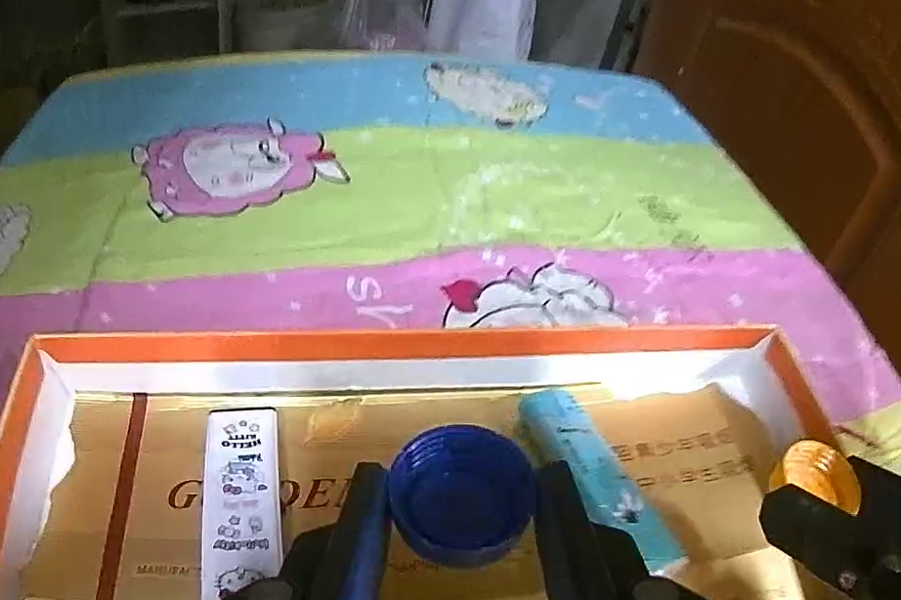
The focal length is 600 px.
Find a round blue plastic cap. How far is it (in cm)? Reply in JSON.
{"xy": [463, 507], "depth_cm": 12.4}
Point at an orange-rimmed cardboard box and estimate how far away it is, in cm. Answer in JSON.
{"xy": [395, 341], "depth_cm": 20.7}
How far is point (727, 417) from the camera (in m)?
0.236
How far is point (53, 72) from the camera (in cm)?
130.6
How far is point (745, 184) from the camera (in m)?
0.410
